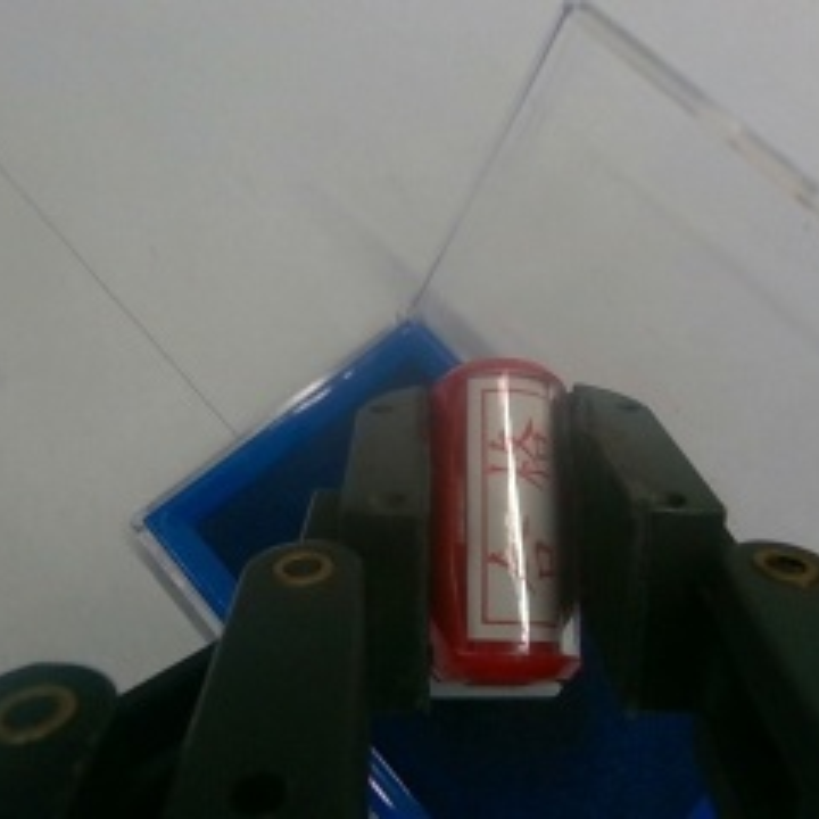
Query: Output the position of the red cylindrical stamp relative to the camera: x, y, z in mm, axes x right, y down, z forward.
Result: 8, 26, 83
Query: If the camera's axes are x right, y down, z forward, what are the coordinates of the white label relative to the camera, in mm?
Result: 9, 14, 89
